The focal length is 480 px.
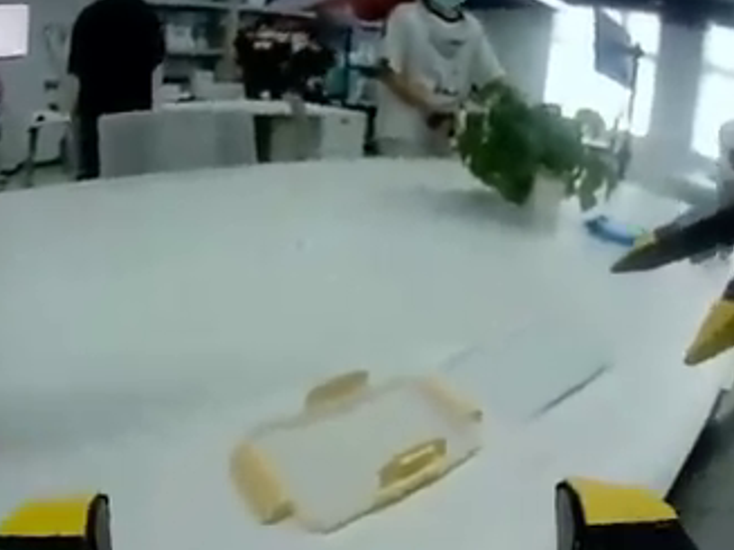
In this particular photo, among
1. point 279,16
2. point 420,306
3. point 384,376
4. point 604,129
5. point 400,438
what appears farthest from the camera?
point 279,16

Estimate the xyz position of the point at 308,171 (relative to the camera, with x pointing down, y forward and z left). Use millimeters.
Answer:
(-279, 1257, 156)

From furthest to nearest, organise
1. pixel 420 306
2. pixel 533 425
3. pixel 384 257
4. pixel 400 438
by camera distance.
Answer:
1. pixel 384 257
2. pixel 420 306
3. pixel 533 425
4. pixel 400 438

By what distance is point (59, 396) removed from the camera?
0.340 meters

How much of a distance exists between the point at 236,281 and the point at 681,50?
5.281m

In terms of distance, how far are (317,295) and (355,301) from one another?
48 millimetres

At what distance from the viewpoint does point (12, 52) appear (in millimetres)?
2026

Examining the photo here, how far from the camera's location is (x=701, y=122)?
380.5 centimetres

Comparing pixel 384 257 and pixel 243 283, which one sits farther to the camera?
pixel 384 257

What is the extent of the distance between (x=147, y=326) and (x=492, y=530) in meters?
0.387

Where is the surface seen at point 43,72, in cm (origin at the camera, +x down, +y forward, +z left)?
(-198.5, 353.6, 310.8)

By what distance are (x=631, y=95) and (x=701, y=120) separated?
261.5cm

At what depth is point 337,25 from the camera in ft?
15.277

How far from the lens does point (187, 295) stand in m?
0.542

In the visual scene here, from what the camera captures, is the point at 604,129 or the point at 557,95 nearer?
the point at 604,129

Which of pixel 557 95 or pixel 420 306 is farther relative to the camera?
pixel 557 95

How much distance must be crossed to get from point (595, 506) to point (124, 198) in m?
0.992

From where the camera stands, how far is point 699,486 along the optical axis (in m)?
0.328

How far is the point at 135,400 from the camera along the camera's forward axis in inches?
14.11

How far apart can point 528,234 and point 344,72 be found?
4.032 metres

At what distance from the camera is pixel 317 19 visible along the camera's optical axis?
473.2 centimetres

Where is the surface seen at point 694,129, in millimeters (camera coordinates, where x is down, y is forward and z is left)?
(-1476, 3873, -3395)

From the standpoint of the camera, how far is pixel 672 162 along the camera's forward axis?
411.9 centimetres
